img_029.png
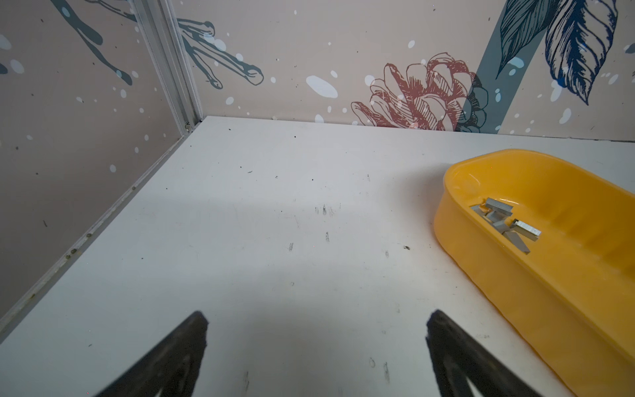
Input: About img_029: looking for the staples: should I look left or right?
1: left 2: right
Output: 2
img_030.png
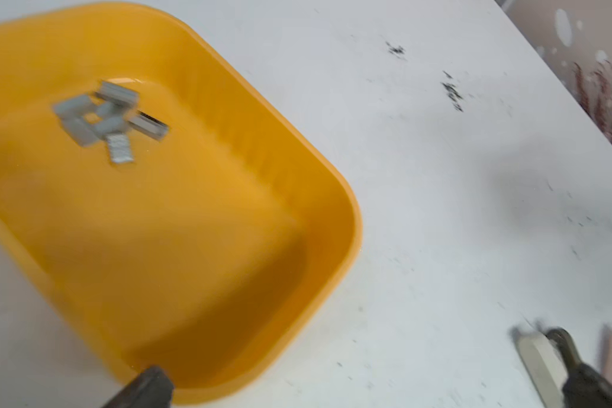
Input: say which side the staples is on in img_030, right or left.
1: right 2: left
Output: 2
